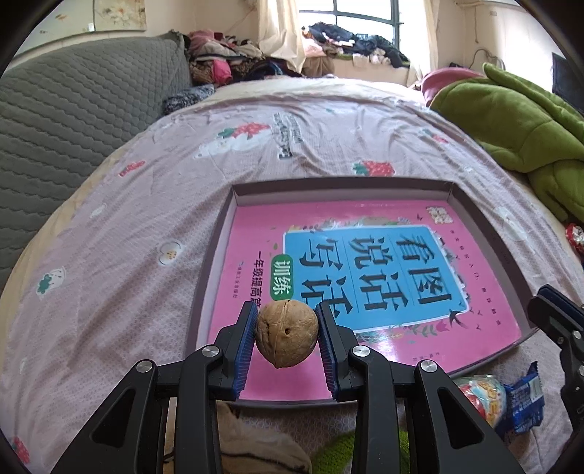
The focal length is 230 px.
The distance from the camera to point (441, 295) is 16.6 cm.
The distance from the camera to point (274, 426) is 11.4 cm.
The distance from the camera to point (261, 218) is 25.1 cm.
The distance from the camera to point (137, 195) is 30.9 cm.
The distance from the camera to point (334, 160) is 33.4 cm.
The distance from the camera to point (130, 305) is 17.7 cm.
